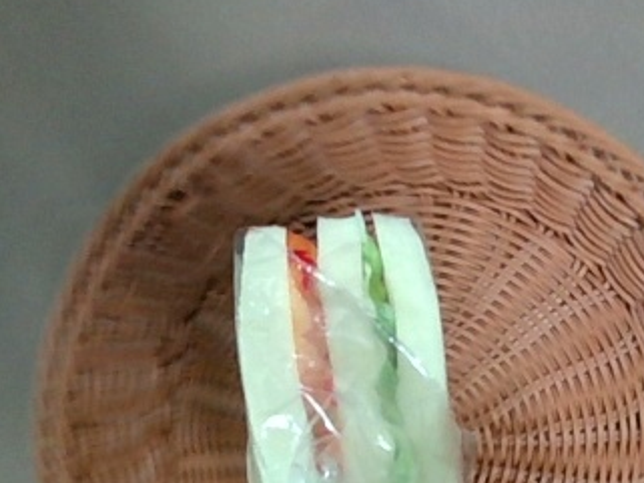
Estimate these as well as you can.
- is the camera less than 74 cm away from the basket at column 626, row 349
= Yes.
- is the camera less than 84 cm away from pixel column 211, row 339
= Yes.
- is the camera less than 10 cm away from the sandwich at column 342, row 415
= No.
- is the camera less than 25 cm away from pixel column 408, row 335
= Yes.
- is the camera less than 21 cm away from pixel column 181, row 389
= No.
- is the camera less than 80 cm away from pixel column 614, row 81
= Yes.
